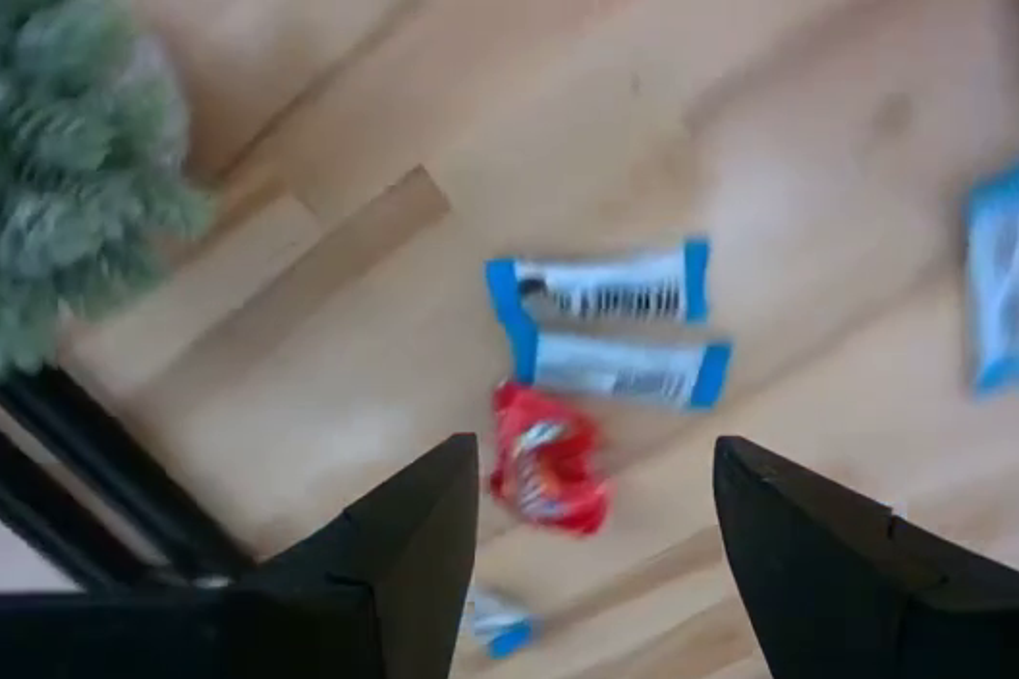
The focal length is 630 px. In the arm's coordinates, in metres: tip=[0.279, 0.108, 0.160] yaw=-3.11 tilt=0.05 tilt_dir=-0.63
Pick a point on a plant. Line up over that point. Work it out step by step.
Plant: at (55, 190)
Where the gripper would land: (583, 284)
Offset right in the picture ≈ -0.143 m
Offset up in the picture ≈ 0.044 m
Picture right, in the arm's axes = (cos(yaw), sin(yaw)) = (cos(-3.11), sin(-3.11)) = (-1.000, -0.032)
Picture up, in the arm's axes = (-sin(yaw), cos(yaw)) = (0.032, -1.000)
Move = offset right × picture right + offset up × picture up = -0.143 × (-1.000, -0.032) + 0.044 × (0.032, -1.000) = (0.144, -0.039) m
New position = tip + move = (0.279, 0.108) + (0.144, -0.039) = (0.423, 0.069) m
Distance to move = √(0.144² + (-0.039)²) = 0.149 m
Already lined up (within 0.02 m)? 0.149 ≥ 0.02, so no
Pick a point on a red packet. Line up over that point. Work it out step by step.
Red packet: at (547, 485)
Where the gripper would land: (583, 284)
Offset right in the picture ≈ -0.015 m
Offset up in the picture ≈ -0.092 m
Picture right, in the arm's axes = (cos(yaw), sin(yaw)) = (cos(-3.11), sin(-3.11)) = (-1.000, -0.032)
Picture up, in the arm's axes = (-sin(yaw), cos(yaw)) = (0.032, -1.000)
Move = offset right × picture right + offset up × picture up = -0.015 × (-1.000, -0.032) + (-0.092) × (0.032, -1.000) = (0.012, 0.092) m
New position = tip + move = (0.279, 0.108) + (0.012, 0.092) = (0.291, 0.200) m
Distance to move = √(0.012² + 0.092²) = 0.093 m
Already lined up (within 0.02 m)? 0.093 ≥ 0.02, so no
